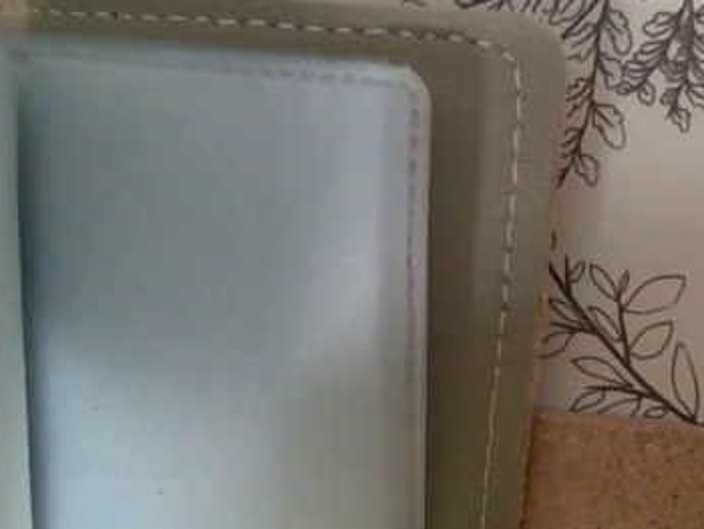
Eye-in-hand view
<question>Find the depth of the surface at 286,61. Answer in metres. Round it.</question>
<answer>0.08 metres</answer>
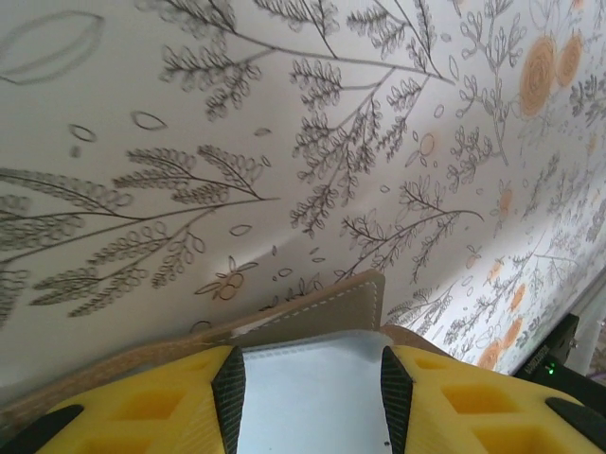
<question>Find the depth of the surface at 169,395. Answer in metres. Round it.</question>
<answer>0.07 metres</answer>
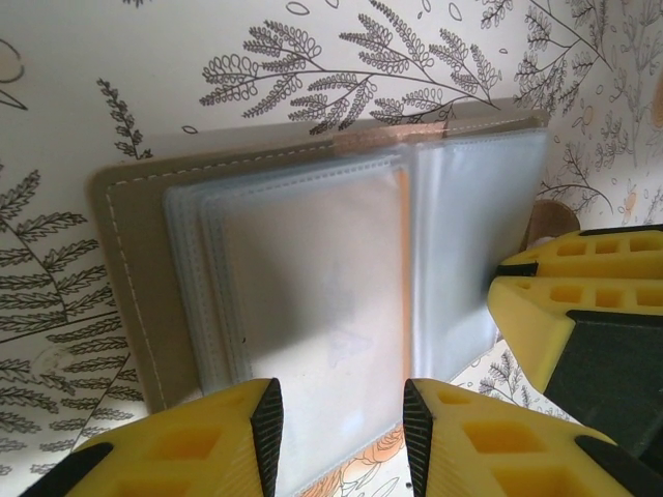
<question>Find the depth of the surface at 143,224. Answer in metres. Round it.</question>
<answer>0.09 metres</answer>
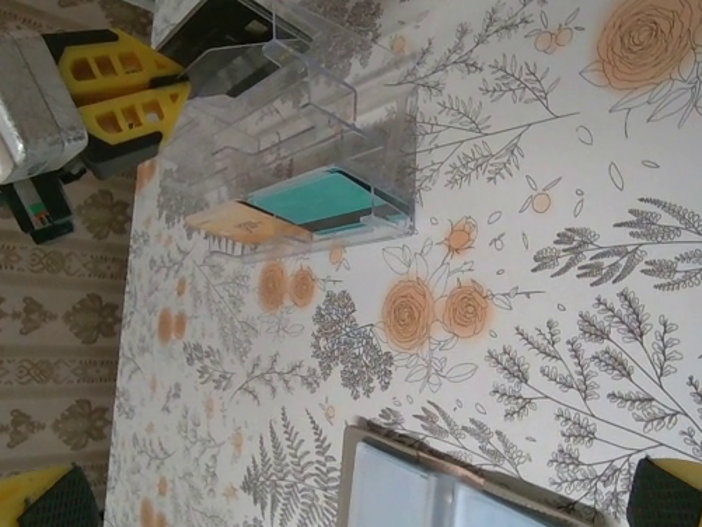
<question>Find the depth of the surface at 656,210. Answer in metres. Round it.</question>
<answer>0.21 metres</answer>
